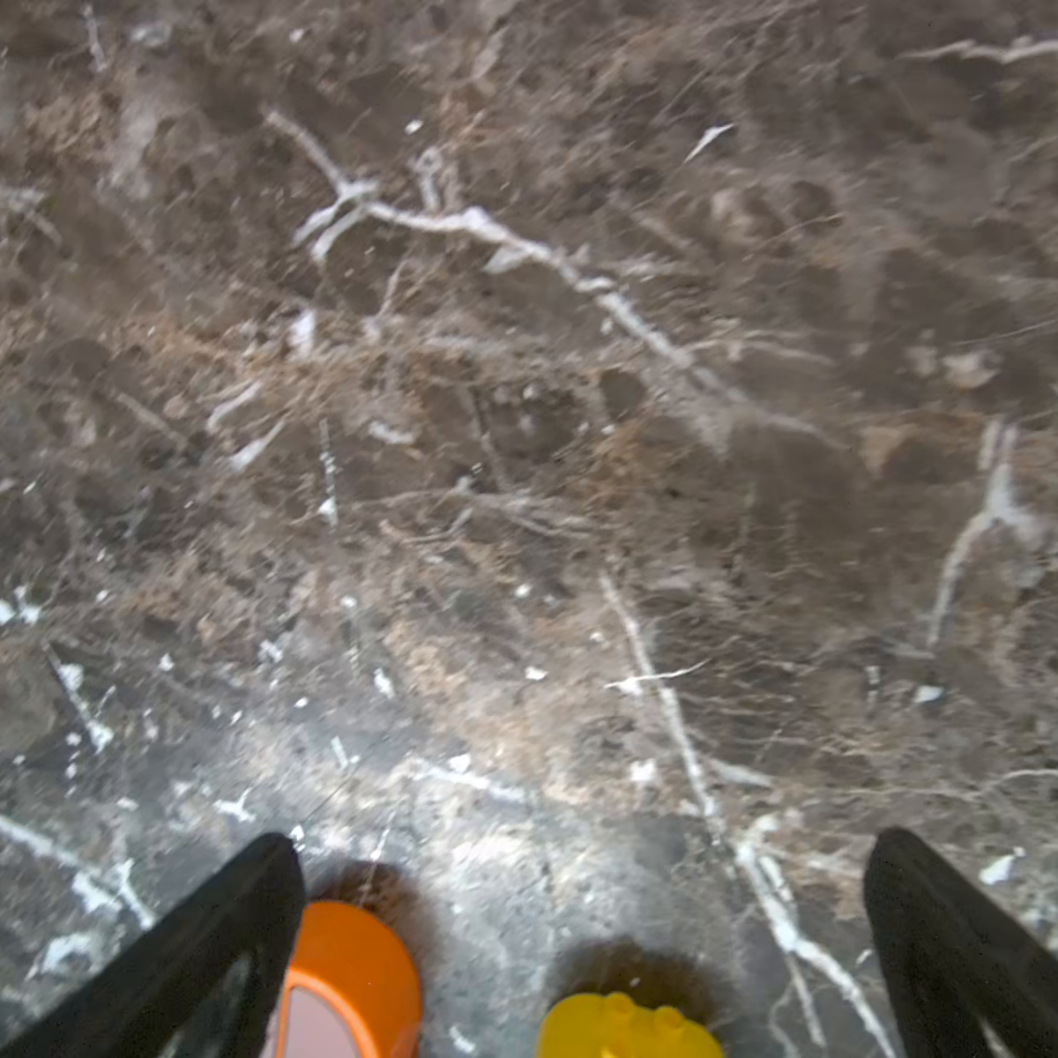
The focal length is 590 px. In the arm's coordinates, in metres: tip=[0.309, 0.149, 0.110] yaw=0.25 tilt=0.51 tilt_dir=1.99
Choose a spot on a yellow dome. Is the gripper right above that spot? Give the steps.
Yellow dome: pixel (624, 1025)
Where the gripper would land: (615, 702)
Offset right in the image ≈ 0.003 m
Offset up in the image ≈ -0.088 m
Image right, in the arm's axes = (cos(yaw), sin(yaw)) = (cos(0.25), sin(0.25)) = (0.969, 0.247)
Image up, in the arm's axes = (-sin(yaw), cos(yaw)) = (-0.247, 0.969)
Move = offset right × image right + offset up × image up = 0.003 × (0.969, 0.247) + (-0.088) × (-0.247, 0.969) = (0.025, -0.085) m
Goal = tip + move = (0.309, 0.149) + (0.025, -0.085) = (0.334, 0.064) m
Length of the move = √(0.025² + (-0.085)²) = 0.089 m
Lined up (within 0.02 m)? 0.089 ≥ 0.02, so no
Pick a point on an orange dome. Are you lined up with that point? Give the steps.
Orange dome: pixel (349, 975)
Where the gripper would land: (615, 702)
Offset right in the image ≈ -0.081 m
Offset up in the image ≈ -0.076 m
Image right, in the arm's axes = (cos(yaw), sin(yaw)) = (cos(0.25), sin(0.25)) = (0.969, 0.247)
Image up, in the arm's axes = (-sin(yaw), cos(yaw)) = (-0.247, 0.969)
Move = offset right × image right + offset up × image up = -0.081 × (0.969, 0.247) + (-0.076) × (-0.247, 0.969) = (-0.060, -0.094) m
Goal = tip + move = (0.309, 0.149) + (-0.060, -0.094) = (0.249, 0.055) m
Length of the move = √((-0.060)² + (-0.094)²) = 0.112 m
Lined up (within 0.02 m)? 0.112 ≥ 0.02, so no
